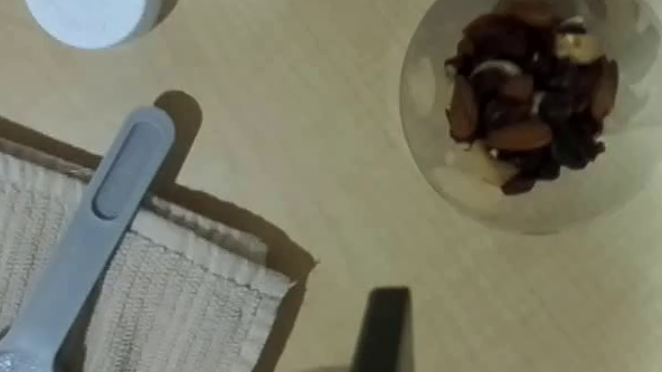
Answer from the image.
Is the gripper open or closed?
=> I can't tell, because only one dark shape that may be a gripper finger shows at the bottom edge.
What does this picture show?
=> A light wooden surface seen from above, with a clear bowl of nuts and dried fruit, a grey-handled utensil on a folded ribbed cloth, a round white object at the top edge and a dark shape at the bottom.
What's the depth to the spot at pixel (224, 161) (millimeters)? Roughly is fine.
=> 345
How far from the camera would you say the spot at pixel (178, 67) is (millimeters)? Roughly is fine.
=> 340
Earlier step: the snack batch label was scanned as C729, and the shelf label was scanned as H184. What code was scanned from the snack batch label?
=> It was C729.
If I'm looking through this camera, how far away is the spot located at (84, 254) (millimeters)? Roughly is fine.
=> 335
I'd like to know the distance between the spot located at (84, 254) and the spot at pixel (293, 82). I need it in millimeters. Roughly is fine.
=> 103
